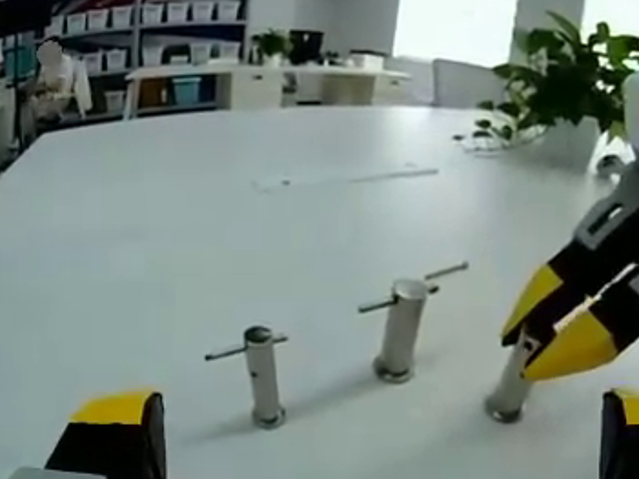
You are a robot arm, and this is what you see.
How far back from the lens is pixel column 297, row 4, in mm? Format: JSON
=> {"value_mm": 4839}
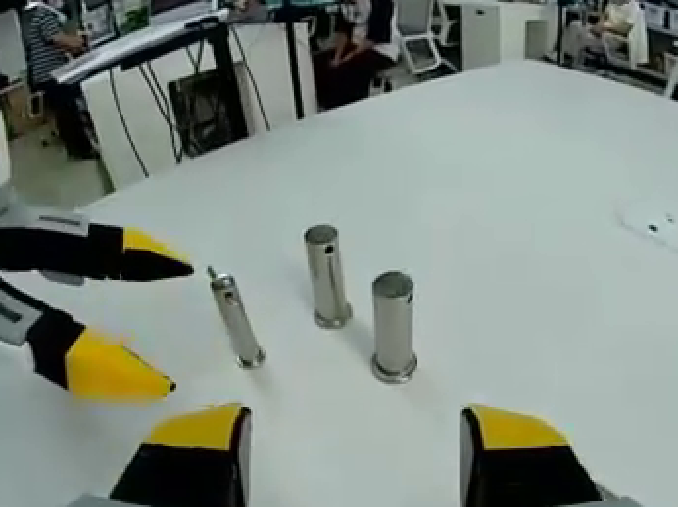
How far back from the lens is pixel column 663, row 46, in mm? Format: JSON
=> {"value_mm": 3261}
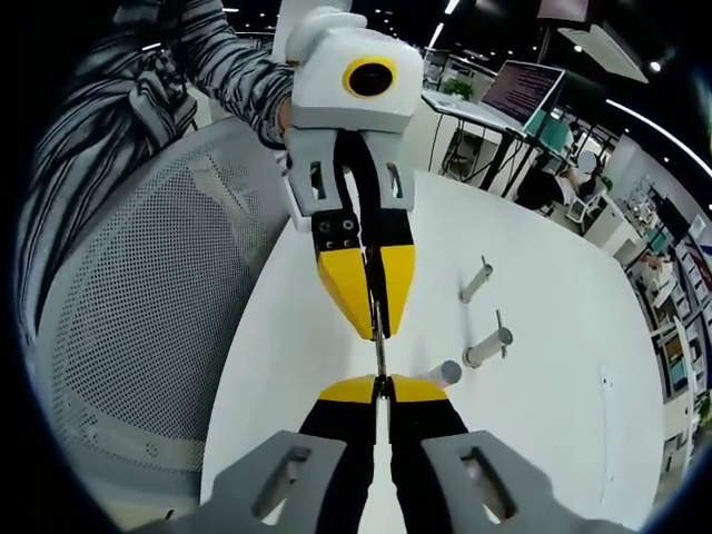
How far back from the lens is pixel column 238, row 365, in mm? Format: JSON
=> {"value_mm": 189}
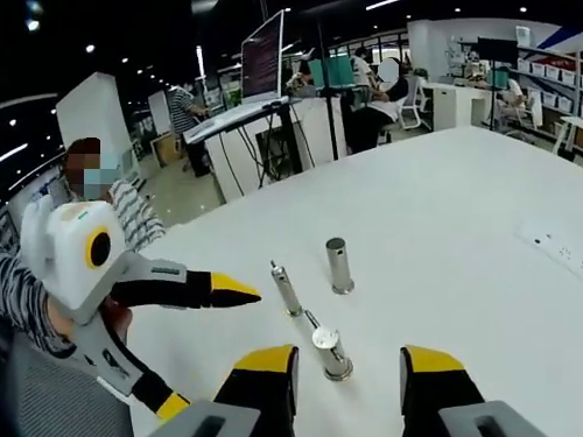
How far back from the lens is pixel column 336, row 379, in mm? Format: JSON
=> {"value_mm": 177}
